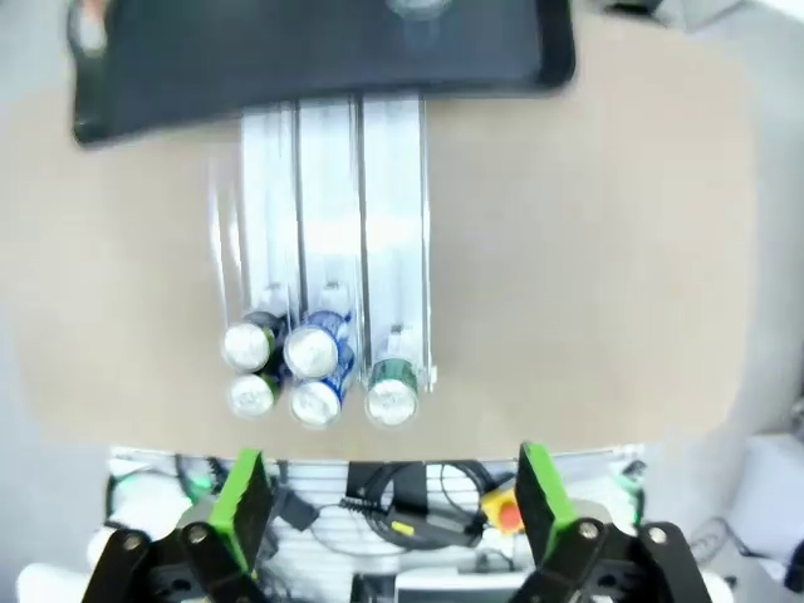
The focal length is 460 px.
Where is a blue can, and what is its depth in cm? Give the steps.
Position in the image: (310, 346)
Endpoints: (290, 334), (339, 352)
Apparent size = √((339 - 290)² + (352 - 334)²) = 52 px
Physical size ≈ 4.9 cm
Distance from the camera = focal length × physical size / apparent size = 460 × 4.9 / 52 = 43.3 cm
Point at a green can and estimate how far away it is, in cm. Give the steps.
Position in the image: (392, 401)
Endpoints: (368, 392), (417, 392)
Apparent size = 417 - 368 = 49 px
Physical size ≈ 4.6 cm
Distance from the camera = focal length × physical size / apparent size = 460 × 4.6 / 49 = 43.2 cm
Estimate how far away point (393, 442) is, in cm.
59.6
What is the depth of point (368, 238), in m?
0.527
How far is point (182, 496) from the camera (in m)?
0.764
